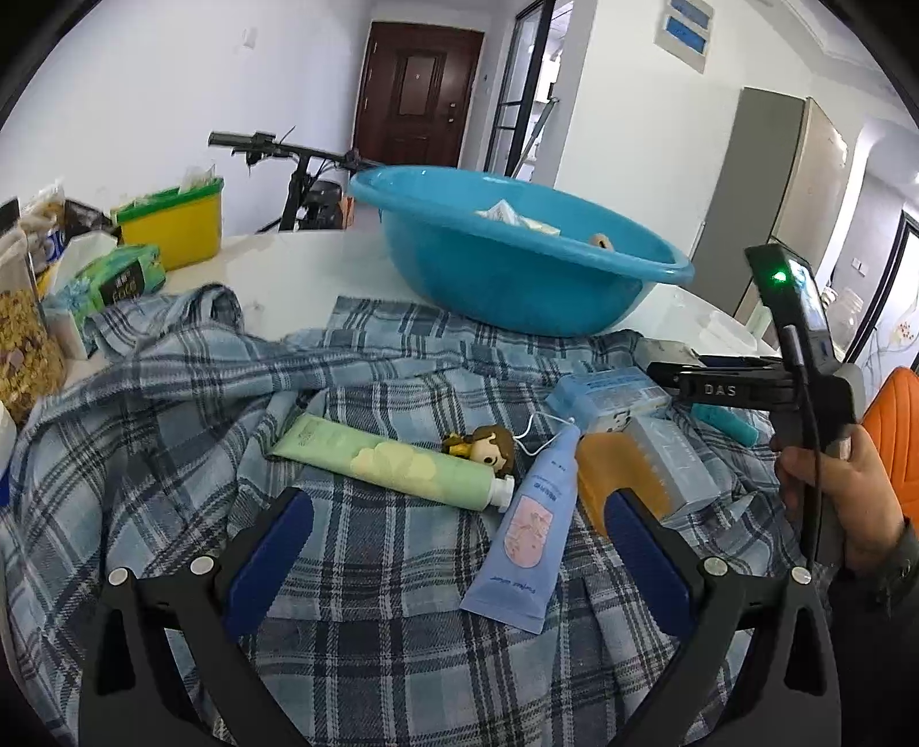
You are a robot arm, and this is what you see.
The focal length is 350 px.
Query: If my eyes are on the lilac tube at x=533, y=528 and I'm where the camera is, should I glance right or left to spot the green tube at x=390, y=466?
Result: left
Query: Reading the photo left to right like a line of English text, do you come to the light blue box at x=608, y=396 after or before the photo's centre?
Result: after
